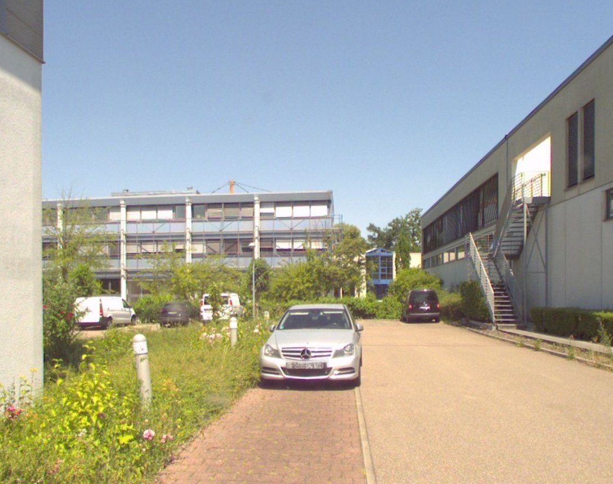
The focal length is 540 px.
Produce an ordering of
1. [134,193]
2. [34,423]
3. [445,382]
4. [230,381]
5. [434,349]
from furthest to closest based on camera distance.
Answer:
1. [134,193]
2. [434,349]
3. [445,382]
4. [230,381]
5. [34,423]

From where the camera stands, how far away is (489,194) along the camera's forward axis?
32856 mm

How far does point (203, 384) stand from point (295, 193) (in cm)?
3938

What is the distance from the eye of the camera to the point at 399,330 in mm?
24822

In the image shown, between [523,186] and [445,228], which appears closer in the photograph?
[523,186]

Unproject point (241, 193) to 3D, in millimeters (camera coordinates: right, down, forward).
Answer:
(-6062, -4168, 48911)

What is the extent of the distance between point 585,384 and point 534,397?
1.92 m

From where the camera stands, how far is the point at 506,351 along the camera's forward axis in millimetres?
15553

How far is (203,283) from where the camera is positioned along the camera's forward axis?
1479 inches

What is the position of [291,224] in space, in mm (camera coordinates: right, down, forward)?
(-1475, -1356, 46300)

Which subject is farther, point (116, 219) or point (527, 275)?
point (116, 219)

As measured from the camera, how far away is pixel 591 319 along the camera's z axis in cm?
1609

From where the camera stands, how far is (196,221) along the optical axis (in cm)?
4688

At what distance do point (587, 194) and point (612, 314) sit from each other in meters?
5.98

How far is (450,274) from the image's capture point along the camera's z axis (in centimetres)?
4310

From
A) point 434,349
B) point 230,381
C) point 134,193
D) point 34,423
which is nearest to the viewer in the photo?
point 34,423

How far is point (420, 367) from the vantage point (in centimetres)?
1190

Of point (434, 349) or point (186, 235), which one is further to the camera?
point (186, 235)

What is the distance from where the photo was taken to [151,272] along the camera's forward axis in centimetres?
3770

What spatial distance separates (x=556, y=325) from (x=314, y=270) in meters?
17.7

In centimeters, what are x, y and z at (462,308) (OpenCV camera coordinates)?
(784, 346, 2803)

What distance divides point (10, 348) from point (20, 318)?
1.92ft

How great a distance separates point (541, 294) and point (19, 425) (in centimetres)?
2256
